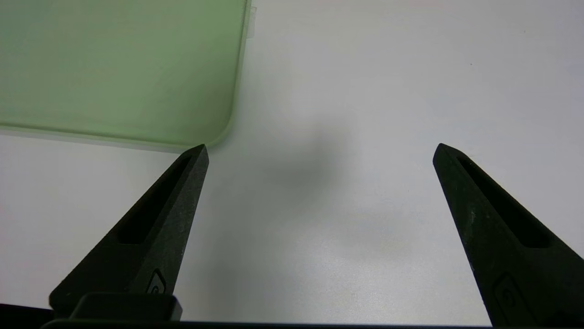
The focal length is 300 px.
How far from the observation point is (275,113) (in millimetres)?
259

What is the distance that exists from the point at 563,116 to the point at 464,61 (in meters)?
0.10

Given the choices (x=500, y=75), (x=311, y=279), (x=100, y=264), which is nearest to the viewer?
(x=100, y=264)

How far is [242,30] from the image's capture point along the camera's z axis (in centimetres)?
26.7

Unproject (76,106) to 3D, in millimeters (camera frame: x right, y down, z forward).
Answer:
(-192, -53, 259)

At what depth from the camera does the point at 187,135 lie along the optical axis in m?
0.26

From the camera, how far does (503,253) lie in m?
0.07

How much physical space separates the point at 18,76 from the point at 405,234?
0.37 m

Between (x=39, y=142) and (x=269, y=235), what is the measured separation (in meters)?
0.22

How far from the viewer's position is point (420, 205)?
24.8cm

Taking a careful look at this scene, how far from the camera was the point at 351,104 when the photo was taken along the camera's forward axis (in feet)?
0.85

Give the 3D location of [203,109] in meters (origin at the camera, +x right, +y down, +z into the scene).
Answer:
(-0.079, -0.049, 0.258)

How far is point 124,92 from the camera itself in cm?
26.1

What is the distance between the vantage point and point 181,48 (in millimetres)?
265

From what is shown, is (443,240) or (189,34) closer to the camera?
(443,240)

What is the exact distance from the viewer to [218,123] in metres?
0.26

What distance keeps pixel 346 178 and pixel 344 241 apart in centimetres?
5.2

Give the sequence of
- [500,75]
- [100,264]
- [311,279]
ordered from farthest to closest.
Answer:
[500,75], [311,279], [100,264]

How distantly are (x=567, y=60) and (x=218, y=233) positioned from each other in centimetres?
34.4

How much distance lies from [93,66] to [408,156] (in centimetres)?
29.0

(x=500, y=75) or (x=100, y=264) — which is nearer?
(x=100, y=264)

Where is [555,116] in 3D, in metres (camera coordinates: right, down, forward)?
(0.229, -0.044, 0.257)

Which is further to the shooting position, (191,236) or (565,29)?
(565,29)
